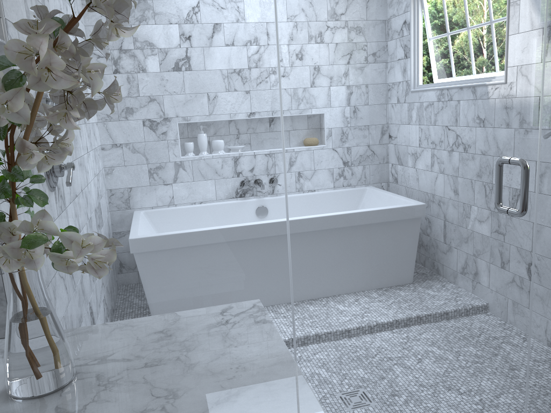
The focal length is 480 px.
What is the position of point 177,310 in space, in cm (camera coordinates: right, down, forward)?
(-89, 95, 437)

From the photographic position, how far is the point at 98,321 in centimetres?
414

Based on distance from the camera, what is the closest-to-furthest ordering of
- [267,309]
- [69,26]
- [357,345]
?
[69,26]
[357,345]
[267,309]

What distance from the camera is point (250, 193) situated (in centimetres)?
524

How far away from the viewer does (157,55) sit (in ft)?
18.3

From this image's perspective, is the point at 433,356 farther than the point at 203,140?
No

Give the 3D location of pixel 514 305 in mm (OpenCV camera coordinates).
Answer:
(1960, 809, 3911)

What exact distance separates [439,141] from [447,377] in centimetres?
240

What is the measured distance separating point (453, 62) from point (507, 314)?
8.75 feet

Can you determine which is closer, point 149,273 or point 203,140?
point 149,273

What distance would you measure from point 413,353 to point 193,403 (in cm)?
306

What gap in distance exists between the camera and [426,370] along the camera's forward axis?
11.1ft

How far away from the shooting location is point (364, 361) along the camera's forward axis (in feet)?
11.5

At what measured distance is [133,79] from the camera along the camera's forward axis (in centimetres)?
554

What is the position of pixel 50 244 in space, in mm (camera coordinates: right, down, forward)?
(-1782, 305, 3785)

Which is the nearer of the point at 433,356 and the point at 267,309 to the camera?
the point at 433,356

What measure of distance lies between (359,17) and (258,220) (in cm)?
273

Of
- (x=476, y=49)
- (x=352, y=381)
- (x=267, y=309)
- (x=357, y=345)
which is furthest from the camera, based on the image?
(x=476, y=49)

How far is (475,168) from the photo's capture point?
441 cm

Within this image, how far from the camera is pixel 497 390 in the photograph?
3302 millimetres

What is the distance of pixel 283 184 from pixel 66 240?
453 cm

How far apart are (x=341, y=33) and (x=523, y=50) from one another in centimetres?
204

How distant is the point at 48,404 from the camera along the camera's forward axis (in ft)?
2.74
